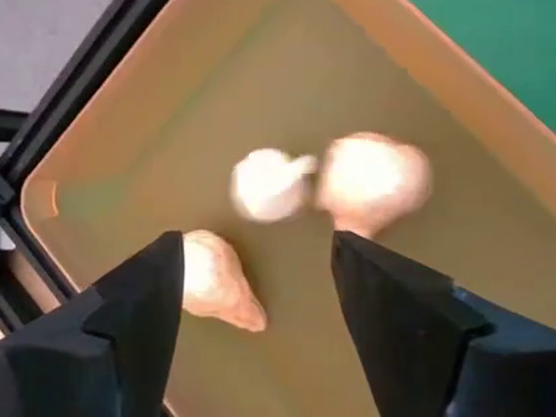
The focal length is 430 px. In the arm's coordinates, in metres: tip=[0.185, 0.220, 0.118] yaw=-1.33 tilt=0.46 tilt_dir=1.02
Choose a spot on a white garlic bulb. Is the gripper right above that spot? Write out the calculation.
White garlic bulb: pixel (268, 192)
Spot straight below the gripper: (316, 212)
Error right in the image ~ -0.021 m
Error up in the image ~ 0.011 m
Image right, in the arm's axes = (cos(yaw), sin(yaw)) = (cos(-1.33), sin(-1.33)) = (0.238, -0.971)
Image up, in the arm's axes = (-sin(yaw), cos(yaw)) = (0.971, 0.238)
Move = error right * image right + error up * image up = -0.021 * (0.238, -0.971) + 0.011 * (0.971, 0.238) = (0.006, 0.023) m
Goal = tip + move = (0.185, 0.220) + (0.006, 0.023) = (0.191, 0.243) m
Distance to move = sqrt(0.006**2 + 0.023**2) = 0.024 m
Lined up (within 0.02 m)? 0.024 >= 0.02, so no
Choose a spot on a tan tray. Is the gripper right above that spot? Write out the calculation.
Tan tray: pixel (286, 58)
Spot straight below the gripper: (316, 212)
Error right in the image ~ -0.015 m
Error up in the image ~ 0.080 m
Image right, in the arm's axes = (cos(yaw), sin(yaw)) = (cos(-1.33), sin(-1.33)) = (0.238, -0.971)
Image up, in the arm's axes = (-sin(yaw), cos(yaw)) = (0.971, 0.238)
Move = error right * image right + error up * image up = -0.015 * (0.238, -0.971) + 0.080 * (0.971, 0.238) = (0.074, 0.034) m
Goal = tip + move = (0.185, 0.220) + (0.074, 0.034) = (0.259, 0.254) m
Distance to move = sqrt(0.074**2 + 0.034**2) = 0.081 m
Lined up (within 0.02 m)? 0.081 >= 0.02, so no
